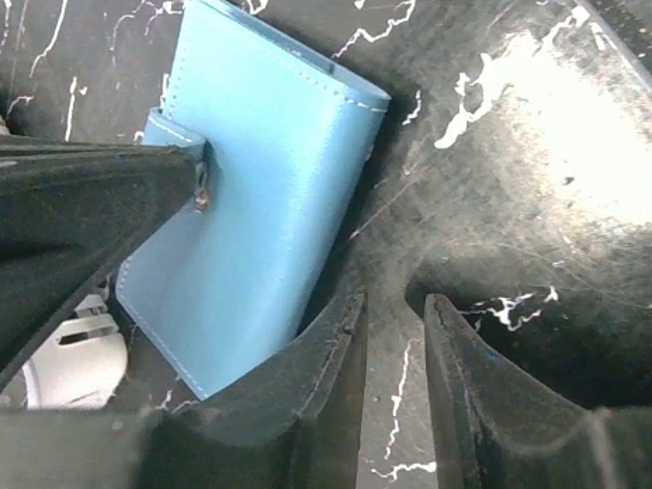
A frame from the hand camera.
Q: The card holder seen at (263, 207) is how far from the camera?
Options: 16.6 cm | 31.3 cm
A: 16.6 cm
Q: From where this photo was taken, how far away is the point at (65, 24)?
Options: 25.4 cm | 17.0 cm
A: 25.4 cm
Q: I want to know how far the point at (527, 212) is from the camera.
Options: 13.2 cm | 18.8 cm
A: 13.2 cm
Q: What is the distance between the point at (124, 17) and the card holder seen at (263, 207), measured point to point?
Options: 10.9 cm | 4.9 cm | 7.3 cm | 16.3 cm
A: 10.9 cm
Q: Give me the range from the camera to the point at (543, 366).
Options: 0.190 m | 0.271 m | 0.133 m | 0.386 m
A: 0.133 m
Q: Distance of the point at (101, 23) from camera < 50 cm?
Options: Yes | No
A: Yes
